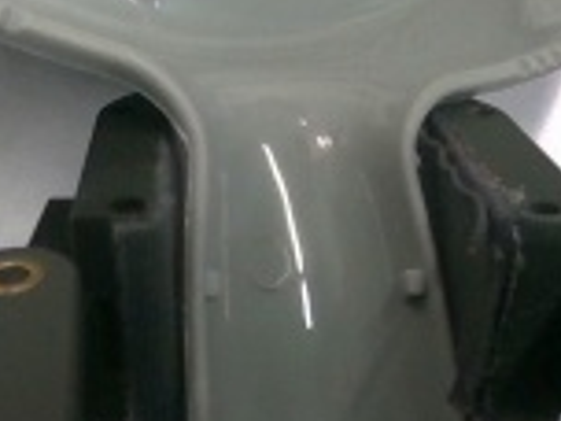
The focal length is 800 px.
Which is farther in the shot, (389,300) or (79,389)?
(389,300)

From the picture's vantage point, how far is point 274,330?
91 mm

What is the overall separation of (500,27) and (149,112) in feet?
0.20

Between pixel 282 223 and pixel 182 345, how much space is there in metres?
0.02

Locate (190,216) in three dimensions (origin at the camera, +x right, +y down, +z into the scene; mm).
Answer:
(-11, 1, 93)

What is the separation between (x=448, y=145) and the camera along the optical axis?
0.330 ft

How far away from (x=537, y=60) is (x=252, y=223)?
4.8 cm

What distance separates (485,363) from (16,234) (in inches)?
2.82

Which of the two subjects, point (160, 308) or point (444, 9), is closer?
point (160, 308)

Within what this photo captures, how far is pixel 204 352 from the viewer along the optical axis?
88 mm

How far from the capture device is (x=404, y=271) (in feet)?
0.31

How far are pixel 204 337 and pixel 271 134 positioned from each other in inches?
1.16

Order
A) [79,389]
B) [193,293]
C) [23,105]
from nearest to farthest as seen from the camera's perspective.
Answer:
[79,389], [193,293], [23,105]

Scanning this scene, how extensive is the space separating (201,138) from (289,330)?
25 millimetres

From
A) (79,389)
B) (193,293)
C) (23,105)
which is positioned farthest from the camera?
(23,105)

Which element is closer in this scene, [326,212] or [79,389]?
[79,389]

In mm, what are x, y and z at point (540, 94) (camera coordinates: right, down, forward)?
(51, -23, 161)

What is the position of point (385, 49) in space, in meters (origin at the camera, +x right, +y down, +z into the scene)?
(0.017, -0.025, 0.129)

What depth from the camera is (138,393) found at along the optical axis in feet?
0.28

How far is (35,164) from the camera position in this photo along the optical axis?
124 mm

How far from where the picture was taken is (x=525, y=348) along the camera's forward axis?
0.09 m

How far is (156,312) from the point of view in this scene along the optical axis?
0.08m

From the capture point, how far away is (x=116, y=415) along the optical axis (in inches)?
3.38
